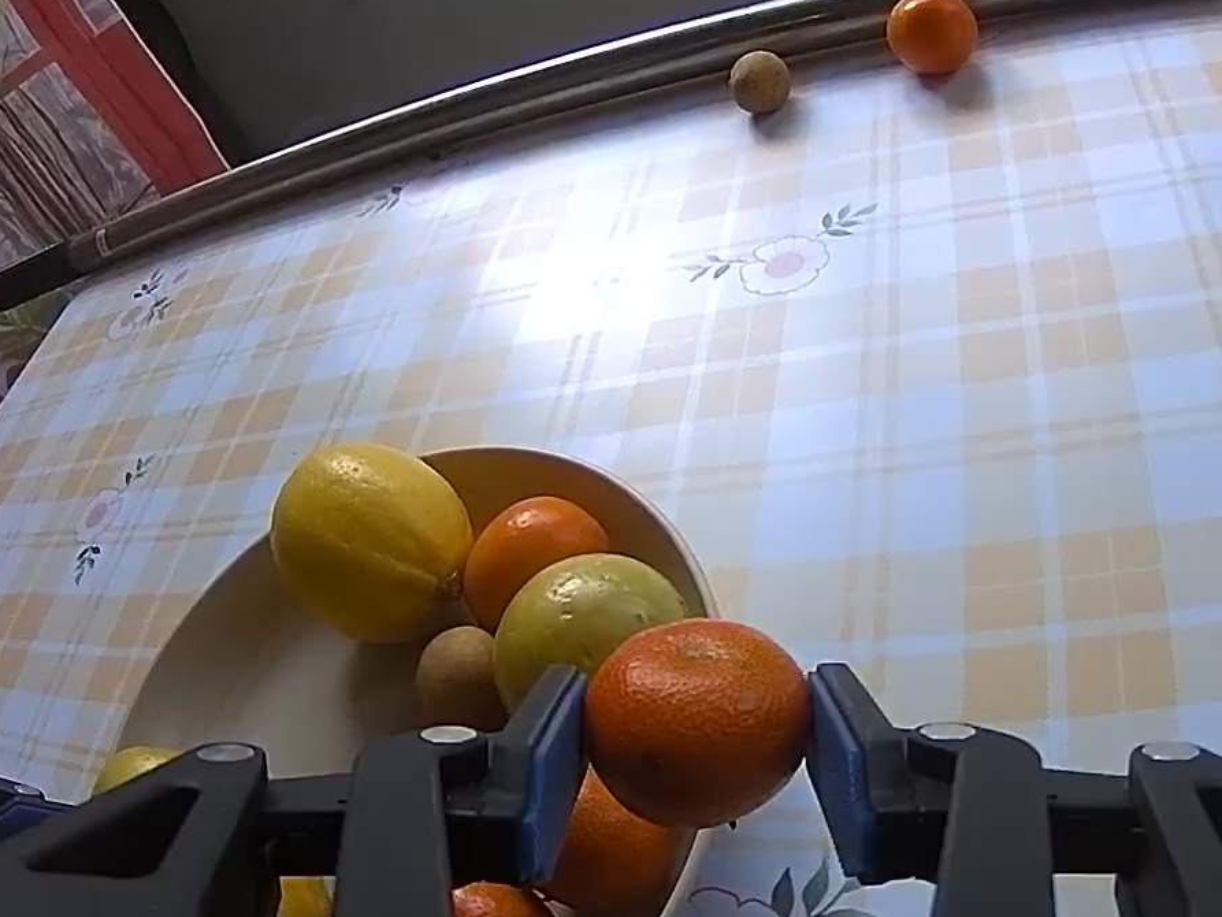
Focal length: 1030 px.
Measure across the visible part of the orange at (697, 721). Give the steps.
Real span ~ 2.9 cm
Opposite edges: (697, 619), (697, 825)
Apparent span = 825 - 619 = 206 px
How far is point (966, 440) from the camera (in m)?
0.27
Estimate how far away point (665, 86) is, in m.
0.47
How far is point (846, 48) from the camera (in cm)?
43.3
